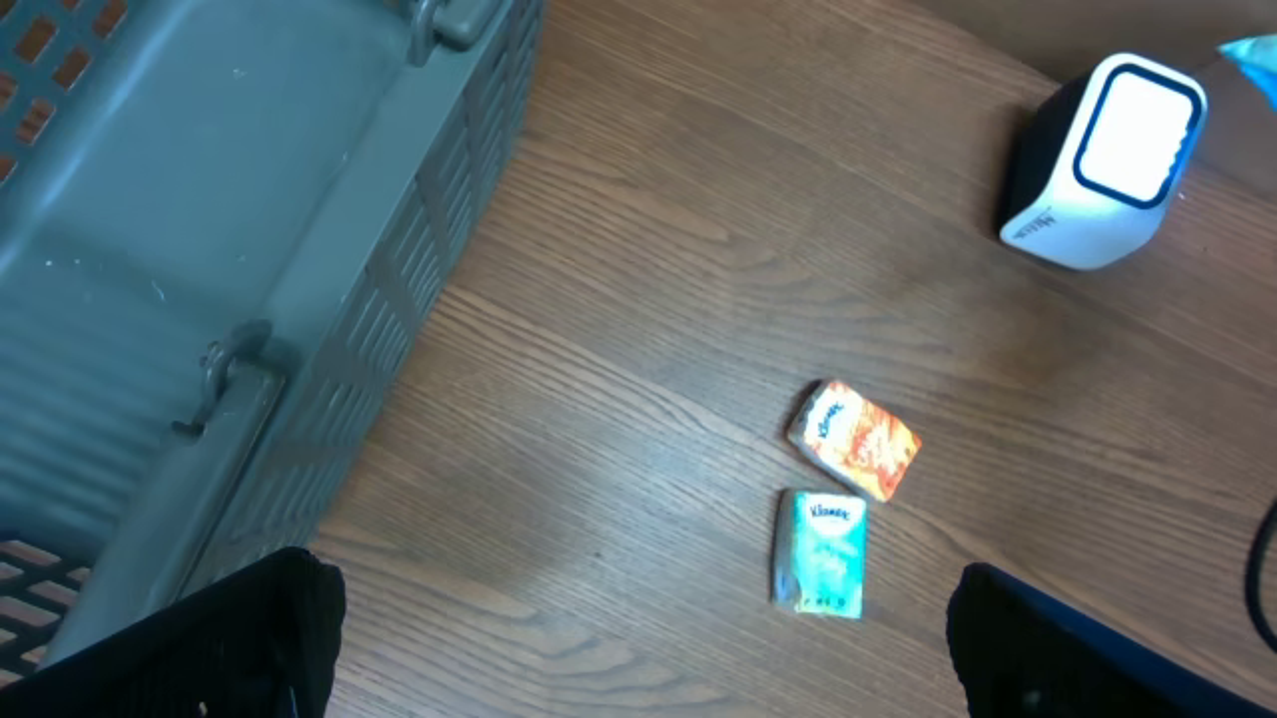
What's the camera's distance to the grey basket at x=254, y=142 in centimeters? Around 39.3 cm.
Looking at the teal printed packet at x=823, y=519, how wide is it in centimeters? Around 5.7 cm.
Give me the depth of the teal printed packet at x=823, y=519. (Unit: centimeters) Around 41.2 cm.
